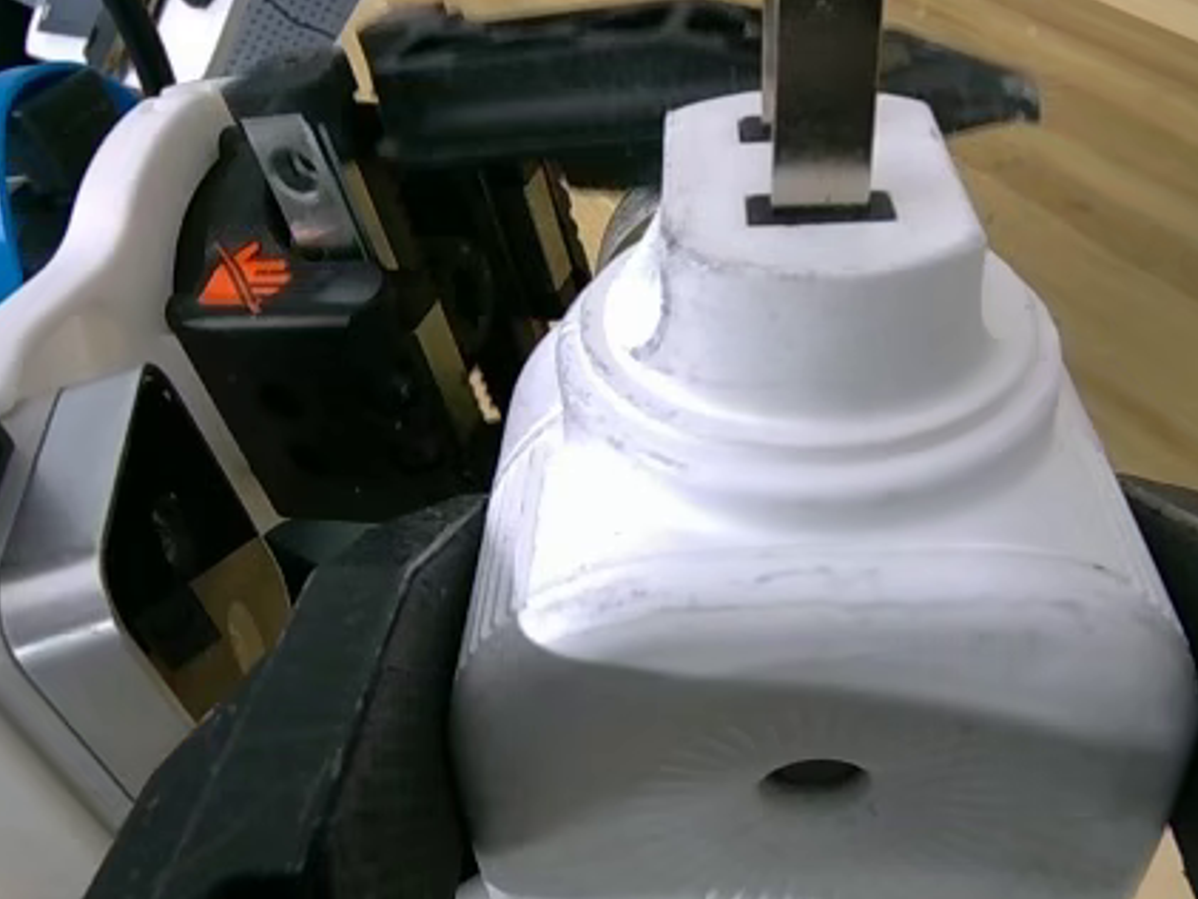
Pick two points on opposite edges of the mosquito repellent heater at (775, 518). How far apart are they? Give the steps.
Real span ~ 5.0 cm
Edge pixels: (465, 647), (1075, 394)
Apparent span = sqrt((1075 - 465)**2 + (647 - 394)**2) = 660 px
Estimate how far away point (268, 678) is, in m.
0.067
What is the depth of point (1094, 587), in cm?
7.2
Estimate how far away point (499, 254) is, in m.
0.148
